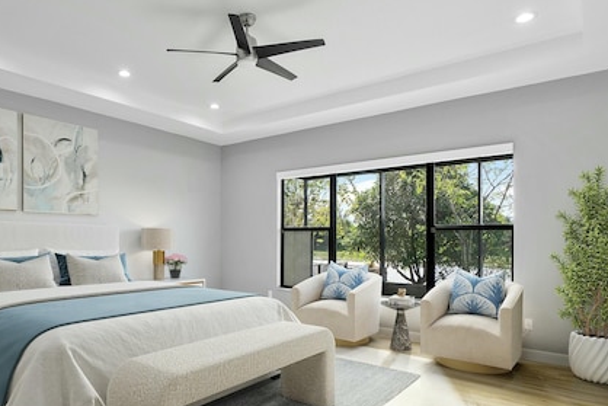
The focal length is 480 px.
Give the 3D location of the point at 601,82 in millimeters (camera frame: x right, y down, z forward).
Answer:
(2379, -962, 4273)

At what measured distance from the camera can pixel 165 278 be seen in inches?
219

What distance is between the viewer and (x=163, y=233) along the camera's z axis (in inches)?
210

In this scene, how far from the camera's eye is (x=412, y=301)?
4.61 metres

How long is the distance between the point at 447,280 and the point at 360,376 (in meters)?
1.41

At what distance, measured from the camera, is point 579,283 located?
3.82 metres

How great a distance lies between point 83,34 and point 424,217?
3.69 m

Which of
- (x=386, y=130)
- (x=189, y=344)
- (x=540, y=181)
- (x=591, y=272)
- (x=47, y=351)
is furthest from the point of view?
(x=386, y=130)

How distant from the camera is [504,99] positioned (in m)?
4.69

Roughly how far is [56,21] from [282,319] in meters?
2.74

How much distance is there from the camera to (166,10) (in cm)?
327

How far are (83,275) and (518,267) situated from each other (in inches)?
153

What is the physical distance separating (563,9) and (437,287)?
2305mm

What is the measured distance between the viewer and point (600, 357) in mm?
3714

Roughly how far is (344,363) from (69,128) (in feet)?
11.6

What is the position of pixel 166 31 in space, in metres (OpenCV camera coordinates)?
(-1.04, -1.28, 3.57)

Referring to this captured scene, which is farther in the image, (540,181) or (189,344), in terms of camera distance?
(540,181)

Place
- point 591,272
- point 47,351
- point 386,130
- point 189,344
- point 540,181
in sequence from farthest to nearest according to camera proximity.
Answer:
point 386,130, point 540,181, point 591,272, point 189,344, point 47,351

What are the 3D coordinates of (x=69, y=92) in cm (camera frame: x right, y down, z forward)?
(-222, -104, 432)

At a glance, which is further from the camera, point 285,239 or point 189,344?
point 285,239

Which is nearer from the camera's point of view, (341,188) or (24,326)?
(24,326)

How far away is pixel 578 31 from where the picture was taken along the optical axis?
12.6 feet

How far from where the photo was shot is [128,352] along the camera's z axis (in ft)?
7.75
